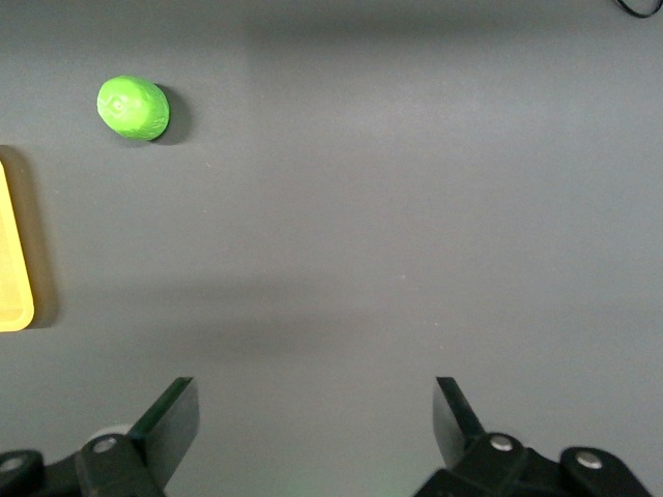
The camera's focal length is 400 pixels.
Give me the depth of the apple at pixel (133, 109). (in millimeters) 469
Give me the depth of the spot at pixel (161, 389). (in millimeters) 614
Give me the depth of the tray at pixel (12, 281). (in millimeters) 573
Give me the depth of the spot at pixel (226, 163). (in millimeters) 537
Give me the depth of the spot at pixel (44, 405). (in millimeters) 622
